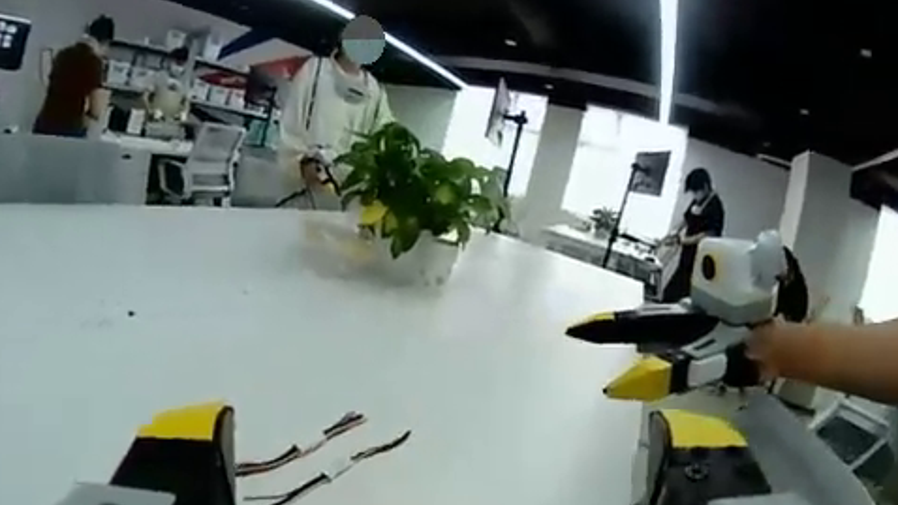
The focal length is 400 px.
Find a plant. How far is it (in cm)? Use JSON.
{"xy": [408, 186], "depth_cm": 79.0}
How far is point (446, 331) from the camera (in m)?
0.67
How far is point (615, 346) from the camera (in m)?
0.77
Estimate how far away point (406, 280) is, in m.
0.84
